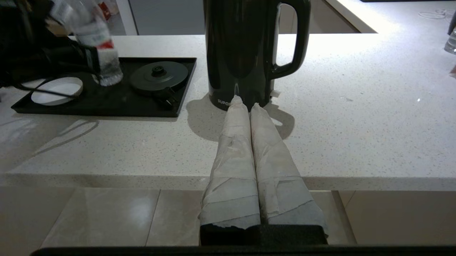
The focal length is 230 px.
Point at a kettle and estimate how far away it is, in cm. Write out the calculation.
Location: (242, 53)
Edge pixels: (206, 55), (305, 55)
Apparent size = 305 - 206 = 99 px
Actual size ~ 17.4 cm
Distance from the camera = focal length * actual size / apparent size = 230 * 17.4 / 99 = 40.4 cm
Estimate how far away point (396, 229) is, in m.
0.81
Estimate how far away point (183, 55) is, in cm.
66.0
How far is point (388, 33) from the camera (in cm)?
76.4
